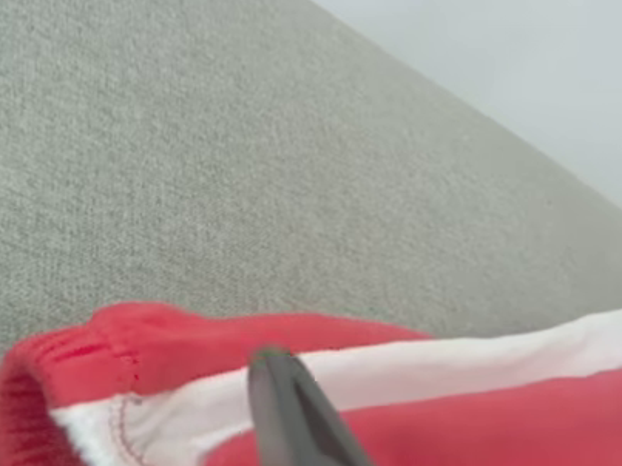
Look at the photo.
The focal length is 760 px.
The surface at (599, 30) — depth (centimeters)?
Somewhere near 62.2 cm.

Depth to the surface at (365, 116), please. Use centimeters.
About 31.8 cm.

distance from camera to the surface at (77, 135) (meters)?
Maybe 0.187 m.

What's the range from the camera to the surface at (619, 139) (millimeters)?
I'd estimate 709 mm.

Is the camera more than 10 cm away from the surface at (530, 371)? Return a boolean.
true

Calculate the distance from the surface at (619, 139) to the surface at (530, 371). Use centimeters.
Approximately 51.7 cm.

